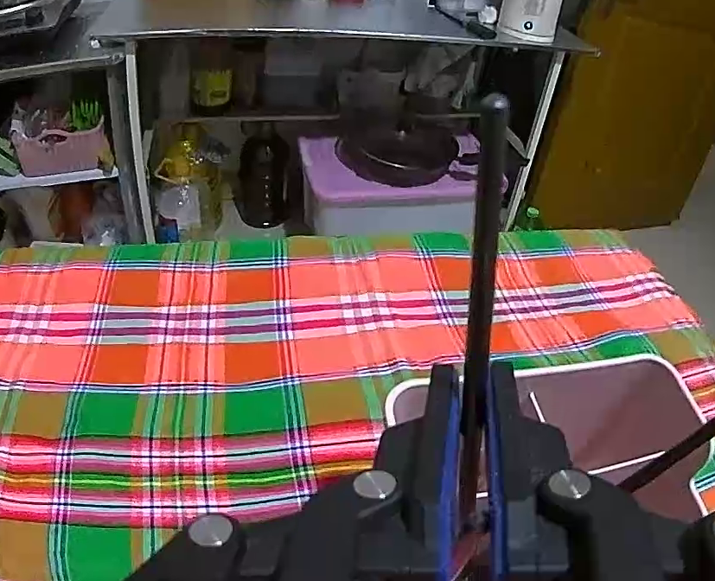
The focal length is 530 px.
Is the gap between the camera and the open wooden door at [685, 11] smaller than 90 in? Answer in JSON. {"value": true}
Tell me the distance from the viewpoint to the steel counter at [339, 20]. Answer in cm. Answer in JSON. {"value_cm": 106.1}
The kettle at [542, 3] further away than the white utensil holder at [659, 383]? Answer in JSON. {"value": true}
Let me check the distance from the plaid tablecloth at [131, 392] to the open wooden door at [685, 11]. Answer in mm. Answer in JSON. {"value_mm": 1671}
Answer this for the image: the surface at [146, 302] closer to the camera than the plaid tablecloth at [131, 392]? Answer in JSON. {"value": false}
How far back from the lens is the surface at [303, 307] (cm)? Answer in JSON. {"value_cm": 44.6}
